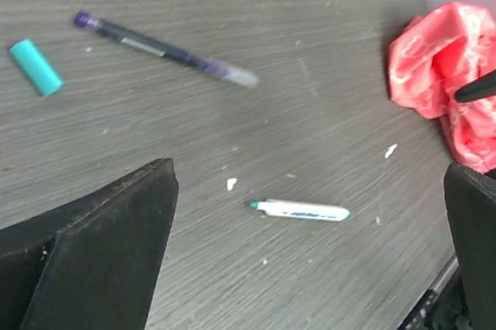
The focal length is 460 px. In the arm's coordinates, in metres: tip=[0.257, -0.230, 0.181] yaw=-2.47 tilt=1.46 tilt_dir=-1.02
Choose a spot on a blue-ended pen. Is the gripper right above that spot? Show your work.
Blue-ended pen: at (229, 72)
Going straight down, the gripper lands at: (88, 251)
Offset right in the image ≈ 0.067 m
Offset up in the image ≈ 0.147 m
Image right, in the arm's axes = (cos(yaw), sin(yaw)) = (cos(-2.47), sin(-2.47)) = (-0.783, -0.622)
Image up, in the arm's axes = (-sin(yaw), cos(yaw)) = (0.622, -0.783)
Move = offset right * image right + offset up * image up = 0.067 * (-0.783, -0.622) + 0.147 * (0.622, -0.783) = (0.039, -0.157) m
Target = tip + move = (0.257, -0.230) + (0.039, -0.157) = (0.296, -0.387) m
Length of the move = sqrt(0.039^2 + (-0.157)^2) = 0.162 m
Lined up (within 0.02 m)? 0.162 >= 0.02, so no
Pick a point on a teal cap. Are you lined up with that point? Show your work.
Teal cap: at (37, 69)
Going straight down, the gripper lands at: (88, 251)
Offset right in the image ≈ -0.056 m
Offset up in the image ≈ 0.085 m
Image right, in the arm's axes = (cos(yaw), sin(yaw)) = (cos(-2.47), sin(-2.47)) = (-0.783, -0.622)
Image up, in the arm's axes = (-sin(yaw), cos(yaw)) = (0.622, -0.783)
Move = offset right * image right + offset up * image up = -0.056 * (-0.783, -0.622) + 0.085 * (0.622, -0.783) = (0.097, -0.032) m
Target = tip + move = (0.257, -0.230) + (0.097, -0.032) = (0.354, -0.262) m
Length of the move = sqrt(0.097^2 + (-0.032)^2) = 0.102 m
Lined up (within 0.02 m)? 0.102 >= 0.02, so no
